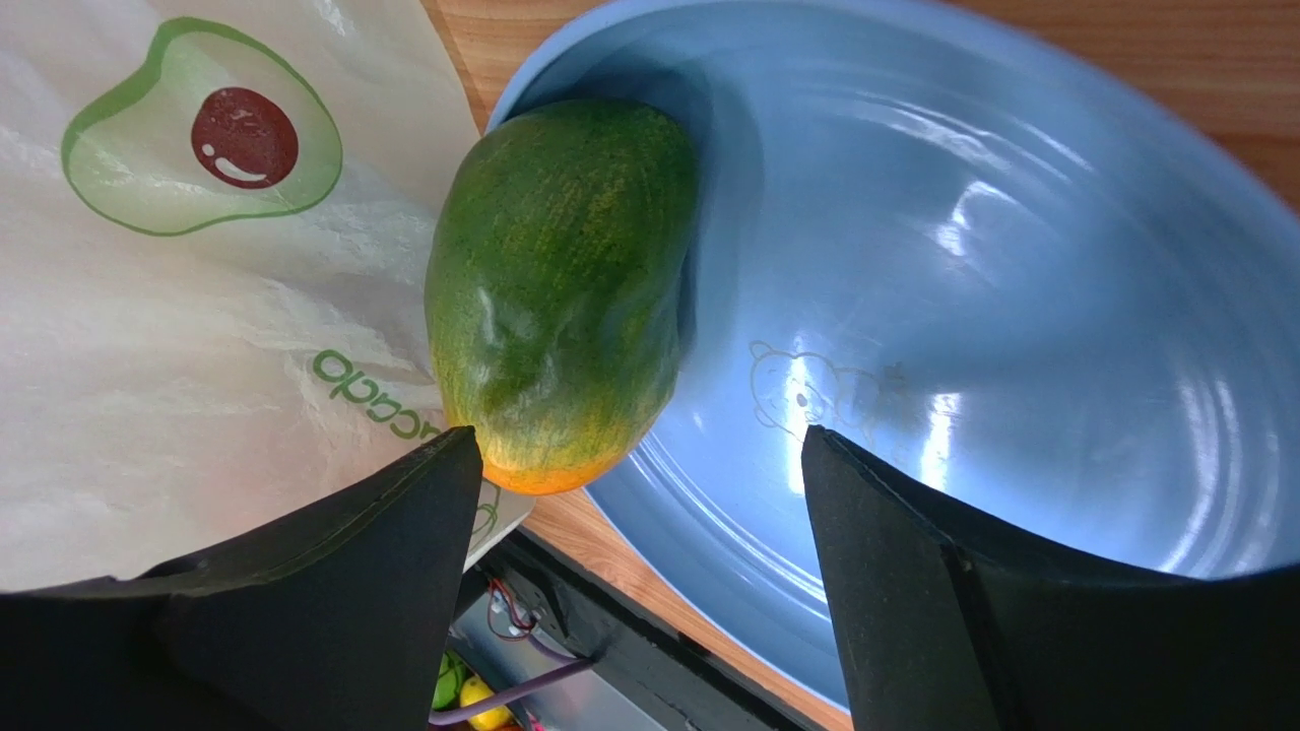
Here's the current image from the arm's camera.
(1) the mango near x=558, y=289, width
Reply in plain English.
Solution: Looks like 0.055 metres.
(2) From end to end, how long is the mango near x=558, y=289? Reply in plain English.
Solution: It comes to about 0.089 metres.
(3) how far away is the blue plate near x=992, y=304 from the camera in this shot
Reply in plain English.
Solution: It's roughly 0.118 metres from the lens.
